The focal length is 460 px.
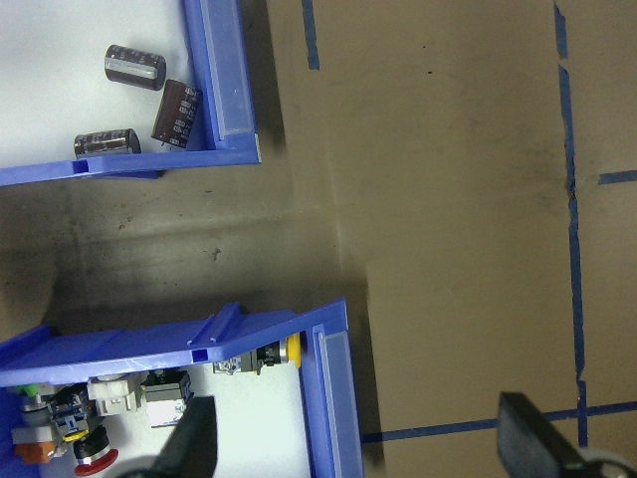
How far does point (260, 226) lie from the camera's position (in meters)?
0.450

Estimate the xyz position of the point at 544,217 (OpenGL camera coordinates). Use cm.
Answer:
(21.9, 2.0, -45.3)

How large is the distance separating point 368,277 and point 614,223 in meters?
0.249

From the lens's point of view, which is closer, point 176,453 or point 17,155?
point 176,453

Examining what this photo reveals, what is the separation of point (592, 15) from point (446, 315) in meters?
0.318

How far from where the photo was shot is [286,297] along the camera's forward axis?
0.458 m

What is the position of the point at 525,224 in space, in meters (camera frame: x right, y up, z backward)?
(0.200, 0.014, -0.454)

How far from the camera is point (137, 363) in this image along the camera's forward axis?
12.74 inches

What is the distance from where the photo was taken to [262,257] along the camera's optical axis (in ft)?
1.486

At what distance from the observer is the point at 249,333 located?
13.50 inches

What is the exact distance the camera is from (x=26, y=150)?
0.437 m

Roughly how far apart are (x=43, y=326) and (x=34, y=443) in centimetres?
10.6

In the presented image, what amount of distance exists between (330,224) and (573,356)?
283mm

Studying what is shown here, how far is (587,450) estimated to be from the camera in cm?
47.8

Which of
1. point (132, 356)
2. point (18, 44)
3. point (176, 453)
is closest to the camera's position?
point (176, 453)

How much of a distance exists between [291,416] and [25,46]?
436mm

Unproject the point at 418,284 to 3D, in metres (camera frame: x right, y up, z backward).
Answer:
(0.096, -0.046, -0.458)

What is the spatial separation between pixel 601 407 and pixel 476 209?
9.79 inches

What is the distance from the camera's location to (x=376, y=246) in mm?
454

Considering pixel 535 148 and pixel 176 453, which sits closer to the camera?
pixel 176 453

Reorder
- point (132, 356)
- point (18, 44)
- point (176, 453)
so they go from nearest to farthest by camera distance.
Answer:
point (176, 453) → point (132, 356) → point (18, 44)

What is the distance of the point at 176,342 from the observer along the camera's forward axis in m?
0.366
